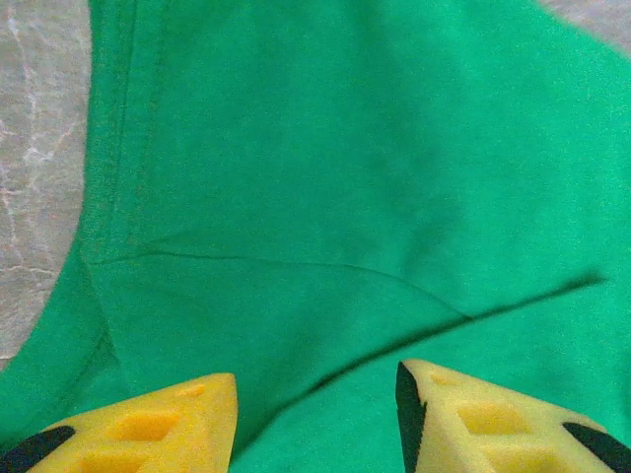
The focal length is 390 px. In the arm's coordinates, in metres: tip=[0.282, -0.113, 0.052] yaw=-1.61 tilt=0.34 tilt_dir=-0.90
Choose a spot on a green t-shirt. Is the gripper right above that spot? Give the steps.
Green t-shirt: at (338, 189)
Where the gripper would land: (287, 316)
Error right in the image ~ 0.017 m
Error up in the image ~ 0.041 m
Image right, in the arm's axes = (cos(yaw), sin(yaw)) = (cos(-1.61), sin(-1.61)) = (-0.039, -0.999)
Image up, in the arm's axes = (-sin(yaw), cos(yaw)) = (0.999, -0.039)
Move = error right * image right + error up * image up = 0.017 * (-0.039, -0.999) + 0.041 * (0.999, -0.039) = (0.040, -0.019) m
Goal = tip + move = (0.282, -0.113) + (0.040, -0.019) = (0.322, -0.132) m
Length of the move = sqrt(0.040**2 + (-0.019)**2) = 0.044 m
Lined up (within 0.02 m)? 0.044 >= 0.02, so no
